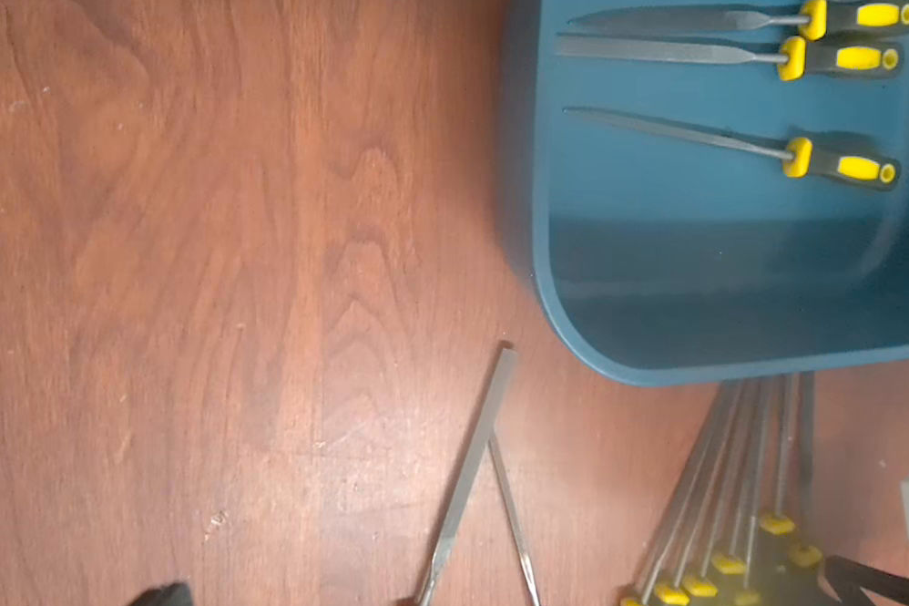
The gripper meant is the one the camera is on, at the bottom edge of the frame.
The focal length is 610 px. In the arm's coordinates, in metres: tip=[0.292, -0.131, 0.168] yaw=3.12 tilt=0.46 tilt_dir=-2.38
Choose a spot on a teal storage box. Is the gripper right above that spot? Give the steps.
Teal storage box: at (705, 268)
Where the gripper would land: (349, 332)
Gap right in the picture ≈ 0.162 m
Gap up in the picture ≈ 0.016 m
Picture right, in the arm's axes = (cos(yaw), sin(yaw)) = (cos(3.12), sin(3.12)) = (-1.000, 0.022)
Picture up, in the arm's axes = (-sin(yaw), cos(yaw)) = (-0.022, -1.000)
Move = gap right × picture right + gap up × picture up = 0.162 × (-1.000, 0.022) + 0.016 × (-0.022, -1.000) = (-0.162, -0.012) m
New position = tip + move = (0.292, -0.131) + (-0.162, -0.012) = (0.130, -0.143) m
Distance to move = √((-0.162)² + (-0.012)²) = 0.162 m
Lined up (within 0.02 m)? 0.162 ≥ 0.02, so no
